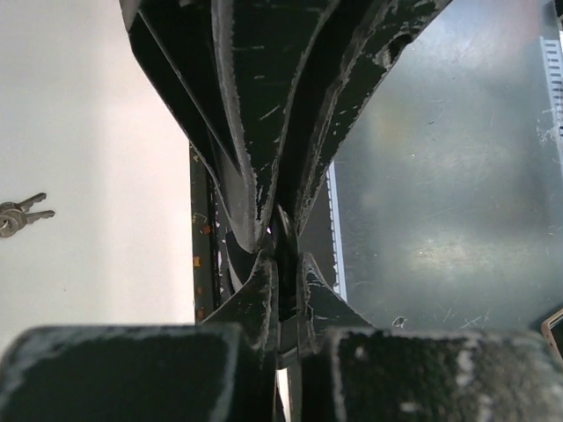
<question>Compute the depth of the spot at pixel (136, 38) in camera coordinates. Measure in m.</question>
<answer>About 0.104m</answer>
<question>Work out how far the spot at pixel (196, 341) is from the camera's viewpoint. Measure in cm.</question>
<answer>About 3.4cm</answer>
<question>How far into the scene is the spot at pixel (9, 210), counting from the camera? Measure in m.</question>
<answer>About 0.324m</answer>
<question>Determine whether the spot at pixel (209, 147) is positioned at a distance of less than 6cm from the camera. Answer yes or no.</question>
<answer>No</answer>
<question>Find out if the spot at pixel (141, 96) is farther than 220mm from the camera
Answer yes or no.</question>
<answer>Yes</answer>
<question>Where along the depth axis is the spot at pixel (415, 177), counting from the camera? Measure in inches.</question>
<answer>About 17.0in</answer>
